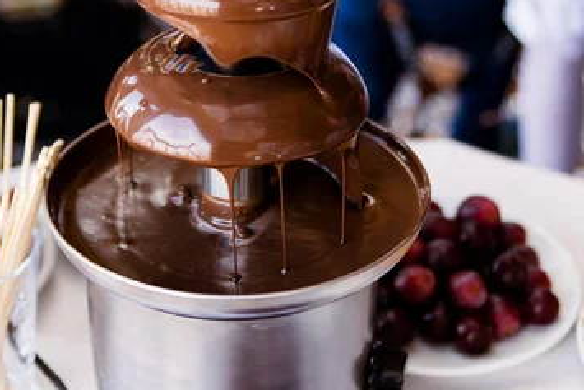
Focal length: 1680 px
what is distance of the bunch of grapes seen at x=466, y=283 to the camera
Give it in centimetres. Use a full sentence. The bunch of grapes seen at x=466, y=283 is at a depth of 88.0 centimetres.
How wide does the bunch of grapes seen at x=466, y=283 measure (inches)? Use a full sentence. To fit around the bunch of grapes seen at x=466, y=283, the fingers should spread 3.5 inches.
